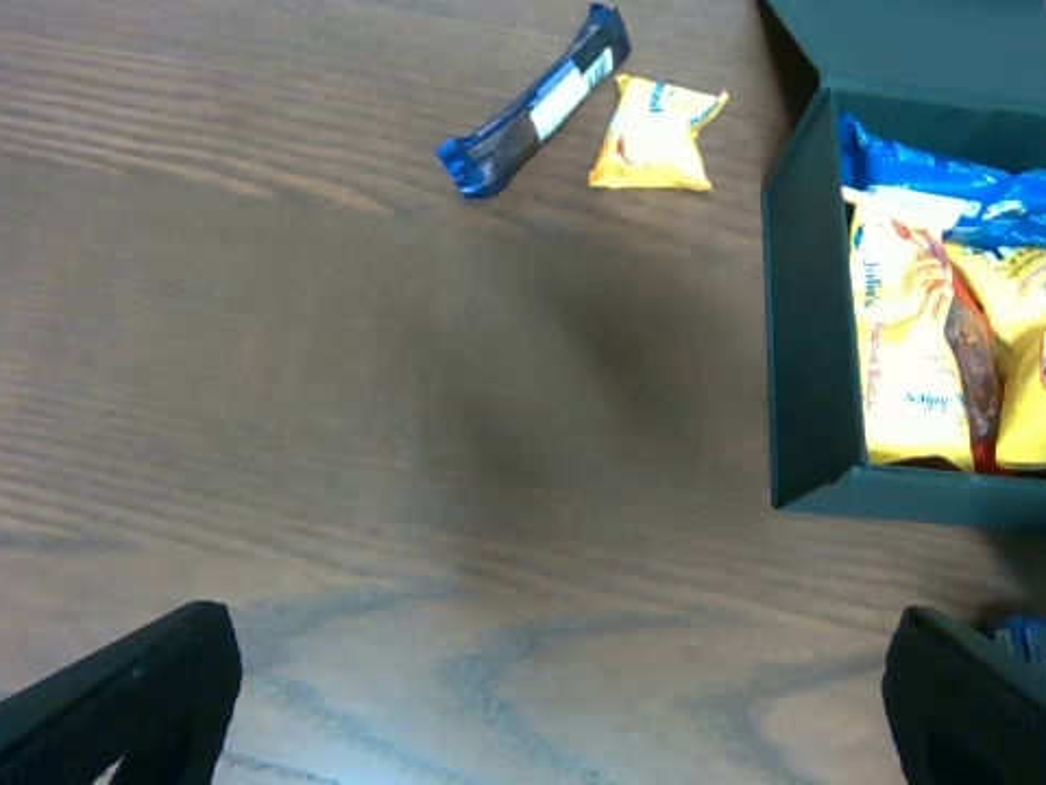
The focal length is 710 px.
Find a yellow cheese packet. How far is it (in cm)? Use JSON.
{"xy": [650, 155], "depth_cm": 36.5}
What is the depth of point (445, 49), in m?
0.408
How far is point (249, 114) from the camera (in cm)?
38.1
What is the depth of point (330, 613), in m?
0.298
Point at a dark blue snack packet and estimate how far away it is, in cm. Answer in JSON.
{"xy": [480, 155], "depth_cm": 35.4}
